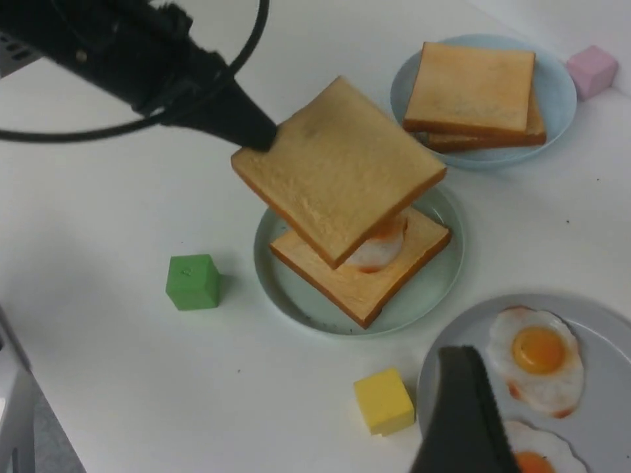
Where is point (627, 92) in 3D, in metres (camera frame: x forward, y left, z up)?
(0.608, -0.324, 0.150)

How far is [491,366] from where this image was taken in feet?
1.506

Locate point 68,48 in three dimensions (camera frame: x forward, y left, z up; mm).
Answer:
(347, 138, 106)

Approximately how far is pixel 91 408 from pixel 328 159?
279 mm

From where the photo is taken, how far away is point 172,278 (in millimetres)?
512

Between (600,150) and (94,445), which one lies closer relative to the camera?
(94,445)

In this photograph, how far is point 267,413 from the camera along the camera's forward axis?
469 mm

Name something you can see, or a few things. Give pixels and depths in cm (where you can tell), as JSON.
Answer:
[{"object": "fried egg", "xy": [378, 246]}, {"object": "toast slice", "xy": [372, 282], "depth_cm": 50.1}, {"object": "grey plate", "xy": [628, 368], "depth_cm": 44.3}]

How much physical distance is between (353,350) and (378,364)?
24 mm

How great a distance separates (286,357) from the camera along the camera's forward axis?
49.4 centimetres

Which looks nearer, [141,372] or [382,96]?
[141,372]

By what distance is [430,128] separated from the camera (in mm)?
581

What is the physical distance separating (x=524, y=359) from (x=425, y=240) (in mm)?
128

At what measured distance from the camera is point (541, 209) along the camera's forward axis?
543 mm

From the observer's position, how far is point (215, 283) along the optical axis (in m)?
0.528

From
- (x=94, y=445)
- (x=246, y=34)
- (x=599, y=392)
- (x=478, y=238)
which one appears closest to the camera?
(x=599, y=392)

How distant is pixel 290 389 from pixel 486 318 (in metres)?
0.169

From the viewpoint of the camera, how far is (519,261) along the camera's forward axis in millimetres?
514
